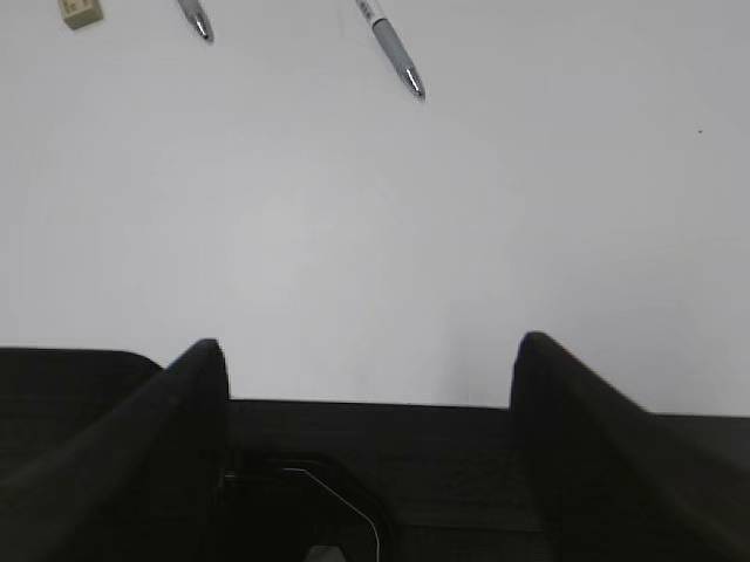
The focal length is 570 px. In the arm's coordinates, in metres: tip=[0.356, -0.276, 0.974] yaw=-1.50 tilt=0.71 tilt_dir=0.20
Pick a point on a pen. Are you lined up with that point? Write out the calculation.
Pen: pixel (376, 18)
Where the gripper would land if lowered vertically: (404, 404)
Error right in the picture ~ -0.011 m
Error up in the picture ~ 0.230 m
Picture right, in the arm's axes = (cos(yaw), sin(yaw)) = (cos(-1.50), sin(-1.50)) = (0.071, -0.997)
Picture up, in the arm's axes = (-sin(yaw), cos(yaw)) = (0.997, 0.071)
Move = error right * picture right + error up * picture up = -0.011 * (0.071, -0.997) + 0.230 * (0.997, 0.071) = (0.229, 0.027) m
New position = tip + move = (0.356, -0.276) + (0.229, 0.027) = (0.585, -0.249) m
Length of the move = sqrt(0.229**2 + 0.027**2) = 0.231 m
Lined up (within 0.02 m)? 0.231 >= 0.02, so no
